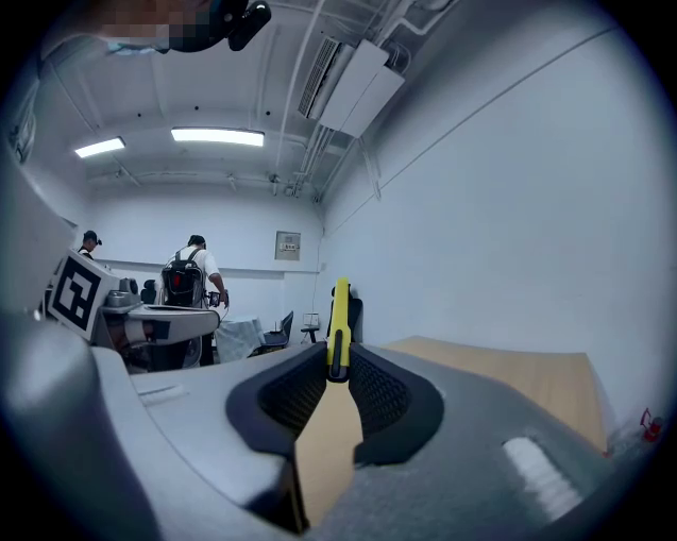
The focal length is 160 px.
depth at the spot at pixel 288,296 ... 2.76 meters
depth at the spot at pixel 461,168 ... 0.73 meters
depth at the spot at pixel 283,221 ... 2.79 meters
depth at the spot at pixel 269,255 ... 2.67 meters
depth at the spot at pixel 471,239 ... 0.72 meters
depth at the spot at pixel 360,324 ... 1.74 meters
